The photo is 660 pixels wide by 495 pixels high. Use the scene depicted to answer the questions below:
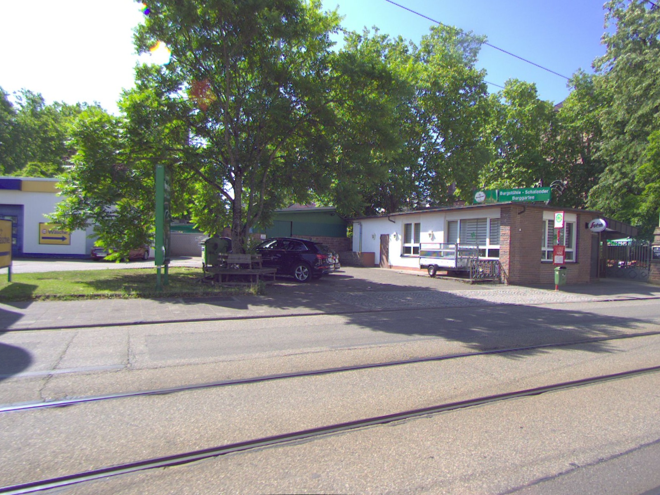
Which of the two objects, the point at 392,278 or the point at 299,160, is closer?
the point at 299,160

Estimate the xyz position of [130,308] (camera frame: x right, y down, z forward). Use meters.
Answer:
(-4.21, 1.23, 8.38)

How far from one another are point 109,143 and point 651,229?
25.4 m

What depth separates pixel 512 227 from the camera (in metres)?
18.0

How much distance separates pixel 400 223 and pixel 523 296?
1191 cm

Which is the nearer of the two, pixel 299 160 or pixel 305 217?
pixel 299 160

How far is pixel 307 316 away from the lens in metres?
8.37

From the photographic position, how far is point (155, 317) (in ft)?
25.1

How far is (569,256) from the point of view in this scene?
2037 cm

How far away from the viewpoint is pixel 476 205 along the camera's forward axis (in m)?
19.6

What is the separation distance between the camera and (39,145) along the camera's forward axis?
43087 millimetres

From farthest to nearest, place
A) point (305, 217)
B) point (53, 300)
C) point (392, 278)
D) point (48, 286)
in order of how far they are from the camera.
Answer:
point (305, 217)
point (392, 278)
point (48, 286)
point (53, 300)

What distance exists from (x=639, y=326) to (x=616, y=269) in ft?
58.7

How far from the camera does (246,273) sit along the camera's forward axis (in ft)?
42.5

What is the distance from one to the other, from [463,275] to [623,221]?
11302 mm

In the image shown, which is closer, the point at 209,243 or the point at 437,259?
the point at 209,243

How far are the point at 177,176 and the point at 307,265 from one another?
639 cm

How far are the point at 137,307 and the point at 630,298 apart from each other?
14.8 m

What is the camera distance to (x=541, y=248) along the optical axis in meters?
19.5

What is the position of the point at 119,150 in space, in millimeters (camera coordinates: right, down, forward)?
(-6661, -2954, 12551)

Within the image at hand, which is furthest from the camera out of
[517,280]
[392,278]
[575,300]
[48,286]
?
[517,280]

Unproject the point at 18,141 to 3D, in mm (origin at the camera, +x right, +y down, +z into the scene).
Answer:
(-35466, -11568, 44512)

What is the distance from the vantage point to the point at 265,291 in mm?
11257
